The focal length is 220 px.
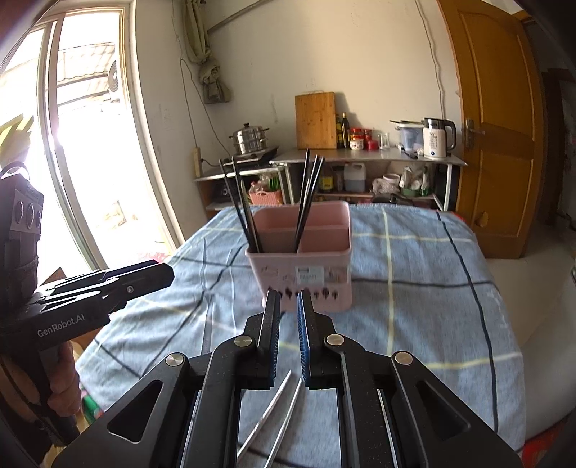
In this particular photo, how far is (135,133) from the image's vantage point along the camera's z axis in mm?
1096

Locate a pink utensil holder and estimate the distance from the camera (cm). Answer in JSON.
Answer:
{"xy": [305, 262], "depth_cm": 29.1}

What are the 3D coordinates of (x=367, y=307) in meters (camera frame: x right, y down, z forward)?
(0.126, 0.103, 0.318)

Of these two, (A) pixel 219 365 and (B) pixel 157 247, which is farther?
(B) pixel 157 247

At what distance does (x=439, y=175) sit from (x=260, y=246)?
153.8cm

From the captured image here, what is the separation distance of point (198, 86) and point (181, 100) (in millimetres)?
248

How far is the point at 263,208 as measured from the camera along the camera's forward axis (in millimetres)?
364

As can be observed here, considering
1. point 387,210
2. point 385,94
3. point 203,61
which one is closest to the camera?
point 387,210

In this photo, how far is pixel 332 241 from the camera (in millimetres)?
315

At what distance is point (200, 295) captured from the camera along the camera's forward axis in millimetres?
406

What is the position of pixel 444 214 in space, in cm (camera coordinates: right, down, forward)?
(43.2, -7.4, 49.2)

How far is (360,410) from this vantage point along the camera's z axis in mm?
45

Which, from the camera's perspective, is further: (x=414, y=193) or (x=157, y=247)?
(x=157, y=247)

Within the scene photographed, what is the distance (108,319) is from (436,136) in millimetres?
1357

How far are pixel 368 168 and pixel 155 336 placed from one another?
1632 mm

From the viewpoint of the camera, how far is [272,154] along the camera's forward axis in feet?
5.209

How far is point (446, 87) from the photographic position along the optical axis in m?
0.975

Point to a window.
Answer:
(86, 144)

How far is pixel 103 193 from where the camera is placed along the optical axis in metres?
2.721
